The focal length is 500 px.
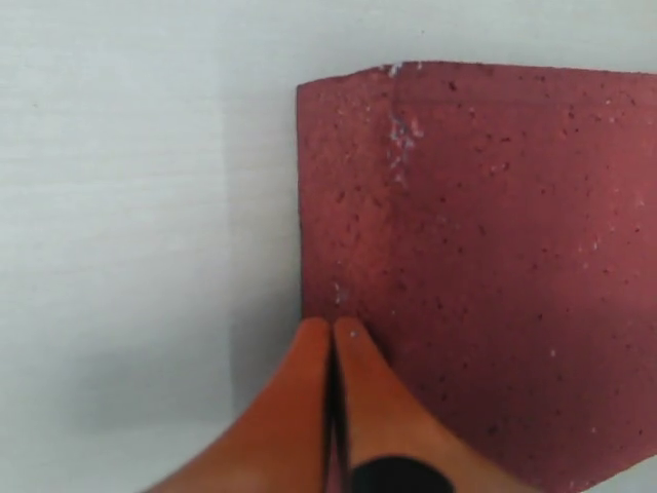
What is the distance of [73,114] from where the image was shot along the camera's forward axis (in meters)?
0.12

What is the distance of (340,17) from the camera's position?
0.485ft

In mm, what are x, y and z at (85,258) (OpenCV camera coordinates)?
(-60, 9, 126)

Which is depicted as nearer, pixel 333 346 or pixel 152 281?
pixel 333 346

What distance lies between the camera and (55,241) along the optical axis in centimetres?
12.3

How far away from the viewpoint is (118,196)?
12.8 centimetres

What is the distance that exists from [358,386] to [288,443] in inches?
0.76

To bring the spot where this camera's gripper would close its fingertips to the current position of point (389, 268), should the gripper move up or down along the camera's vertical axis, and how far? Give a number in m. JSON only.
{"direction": "up", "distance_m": 0.023}

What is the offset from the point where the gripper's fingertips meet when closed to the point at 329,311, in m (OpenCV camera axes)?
(-0.001, -0.009, 0.012)

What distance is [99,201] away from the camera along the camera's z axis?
0.412 ft

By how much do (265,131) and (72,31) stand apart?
0.05m

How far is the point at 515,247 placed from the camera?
0.377 ft

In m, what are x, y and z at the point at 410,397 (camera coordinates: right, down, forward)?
(0.013, 0.028, 0.081)

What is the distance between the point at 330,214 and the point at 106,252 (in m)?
0.06

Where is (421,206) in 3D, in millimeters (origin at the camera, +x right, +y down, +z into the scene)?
(19, -3, 102)

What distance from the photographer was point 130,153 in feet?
0.42

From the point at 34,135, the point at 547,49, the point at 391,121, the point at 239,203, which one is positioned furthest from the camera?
the point at 547,49

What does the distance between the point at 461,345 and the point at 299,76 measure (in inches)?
3.35

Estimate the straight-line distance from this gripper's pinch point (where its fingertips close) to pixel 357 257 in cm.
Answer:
2.6

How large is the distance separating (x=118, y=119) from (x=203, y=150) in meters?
0.02

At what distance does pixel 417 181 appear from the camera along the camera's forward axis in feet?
0.33

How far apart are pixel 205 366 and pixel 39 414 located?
41 millimetres

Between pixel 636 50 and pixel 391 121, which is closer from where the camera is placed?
pixel 391 121

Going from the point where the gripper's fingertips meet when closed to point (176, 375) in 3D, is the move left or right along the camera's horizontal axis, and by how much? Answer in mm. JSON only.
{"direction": "left", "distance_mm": 44}

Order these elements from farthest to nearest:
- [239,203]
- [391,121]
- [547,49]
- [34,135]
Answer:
[547,49], [239,203], [34,135], [391,121]

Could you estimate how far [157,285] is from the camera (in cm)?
13.5

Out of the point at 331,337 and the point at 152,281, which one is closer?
the point at 331,337
